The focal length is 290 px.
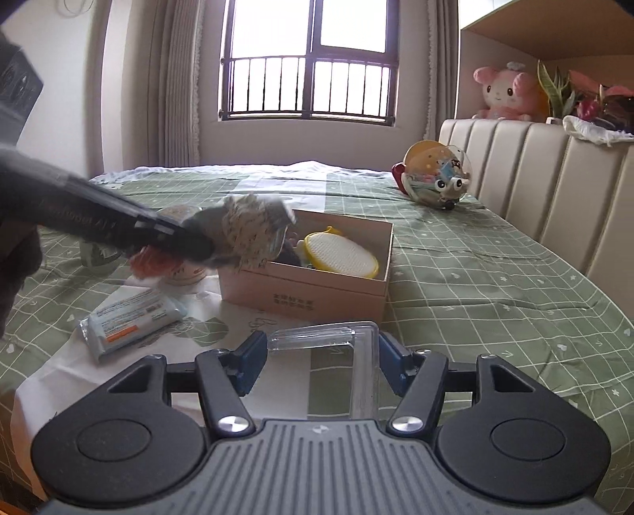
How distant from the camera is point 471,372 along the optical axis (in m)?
0.08

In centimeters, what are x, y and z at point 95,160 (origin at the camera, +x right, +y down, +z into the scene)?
(-146.1, -69.5, 141.9)

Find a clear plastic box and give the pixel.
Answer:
(356, 349)

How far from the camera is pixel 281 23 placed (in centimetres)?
175.4

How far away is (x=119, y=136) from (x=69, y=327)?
75.93 inches

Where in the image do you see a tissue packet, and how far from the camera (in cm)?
[130, 322], 28.4 cm

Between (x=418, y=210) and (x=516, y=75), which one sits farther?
(x=516, y=75)

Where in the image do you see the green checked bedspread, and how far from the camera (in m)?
[495, 301], 0.376 m

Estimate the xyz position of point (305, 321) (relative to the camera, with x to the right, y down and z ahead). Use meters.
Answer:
(-0.017, 0.062, 0.336)

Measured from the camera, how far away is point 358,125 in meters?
2.07

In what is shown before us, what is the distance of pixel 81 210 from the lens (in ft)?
0.27

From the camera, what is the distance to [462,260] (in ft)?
1.64

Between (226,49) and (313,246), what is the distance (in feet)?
7.79

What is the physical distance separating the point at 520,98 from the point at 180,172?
1586 millimetres

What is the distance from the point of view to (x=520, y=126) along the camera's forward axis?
67.5 cm

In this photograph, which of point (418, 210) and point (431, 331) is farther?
point (418, 210)

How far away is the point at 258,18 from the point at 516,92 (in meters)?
2.01

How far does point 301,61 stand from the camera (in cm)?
190.6

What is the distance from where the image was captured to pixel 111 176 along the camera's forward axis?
4.231ft

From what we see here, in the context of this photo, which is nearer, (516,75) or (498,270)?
(498,270)
